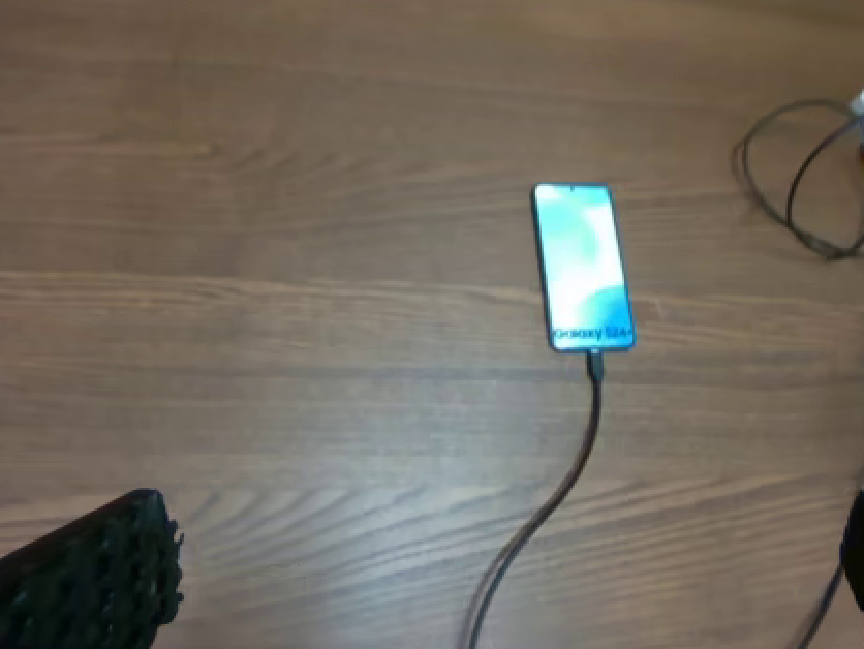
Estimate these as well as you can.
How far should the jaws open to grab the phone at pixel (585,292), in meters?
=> 0.073 m.
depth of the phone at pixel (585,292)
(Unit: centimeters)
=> 58.3 cm.
